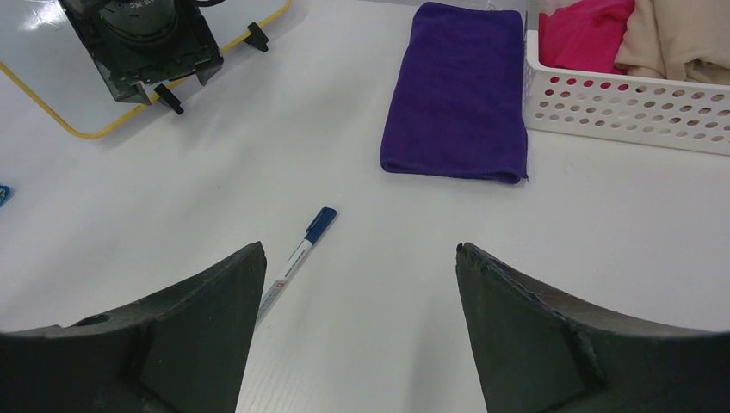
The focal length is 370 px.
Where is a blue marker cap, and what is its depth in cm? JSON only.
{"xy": [325, 217], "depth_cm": 35.8}
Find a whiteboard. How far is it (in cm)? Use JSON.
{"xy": [46, 64], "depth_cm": 39.5}
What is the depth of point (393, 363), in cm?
28.8
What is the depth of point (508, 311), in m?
0.095
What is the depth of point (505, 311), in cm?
9.7
